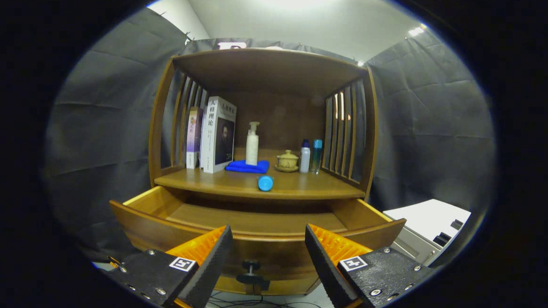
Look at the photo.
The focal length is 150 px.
- Where in the image can you see the folded blue cloth?
= (247, 166)
- Locate a small ceramic lidded pot with one point.
= (286, 160)
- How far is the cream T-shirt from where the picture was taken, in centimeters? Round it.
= cream T-shirt not visible
- Give the pixel coordinates of a white pump bottle.
= (252, 144)
- Tell me the distance between the surface at (294, 163) and the surface at (347, 63). (in centimeters) Round it.
= 42
